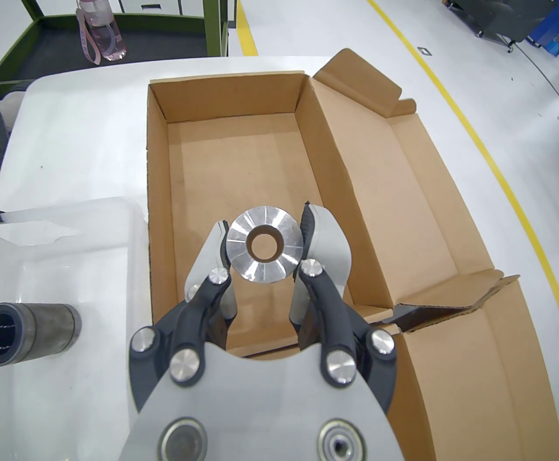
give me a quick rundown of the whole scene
A two-fingered gripper is holding a round silver metal ring over an open, empty-looking cardboard box on a white table. To the left is a translucent plastic bin with a dark grey metal cylinder in it. Behind the table there's a green-framed cart or shelf with a pinkish bottle on it.
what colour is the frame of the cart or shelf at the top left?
The frame is dark green.
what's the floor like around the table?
It's a pale, smooth floor with yellow lines marked on it.
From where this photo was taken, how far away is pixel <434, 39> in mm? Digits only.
1769
